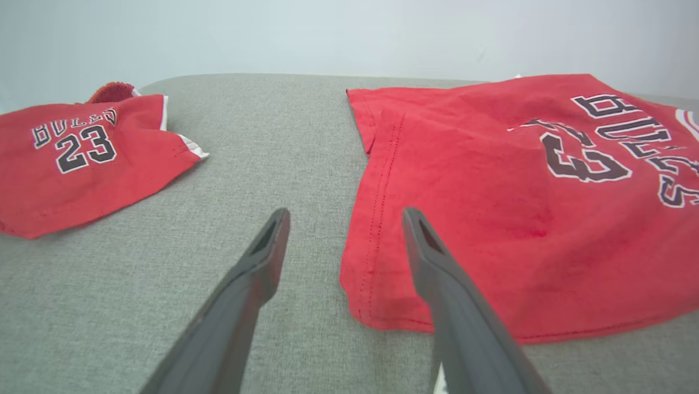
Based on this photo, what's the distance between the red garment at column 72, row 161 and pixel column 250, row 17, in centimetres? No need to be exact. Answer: 50 centimetres
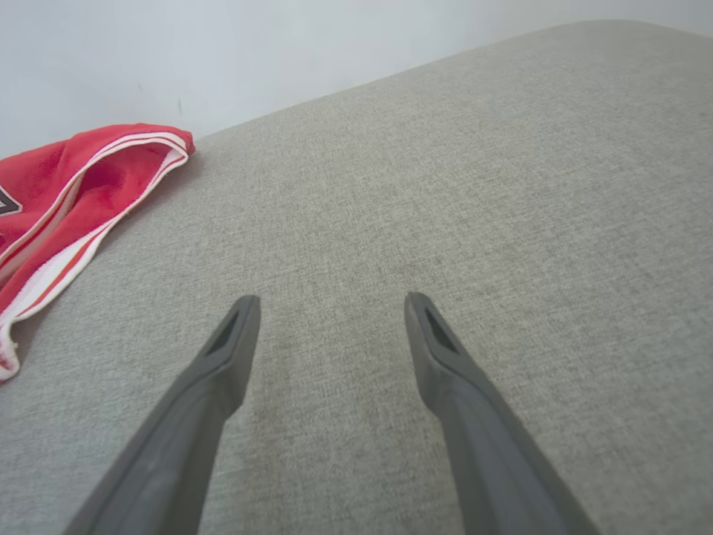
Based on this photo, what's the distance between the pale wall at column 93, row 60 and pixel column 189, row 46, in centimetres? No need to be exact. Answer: 12 centimetres
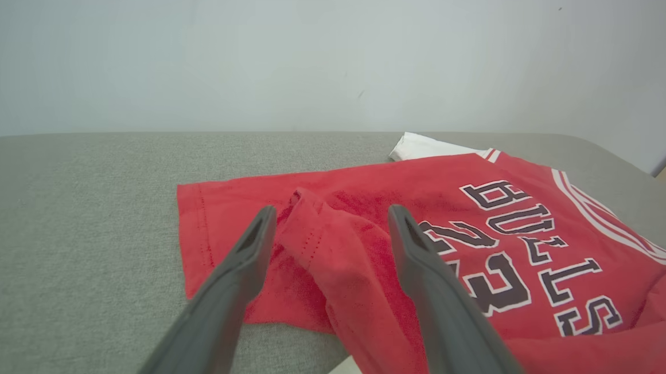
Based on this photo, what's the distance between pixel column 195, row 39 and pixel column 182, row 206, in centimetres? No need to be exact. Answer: 35 centimetres
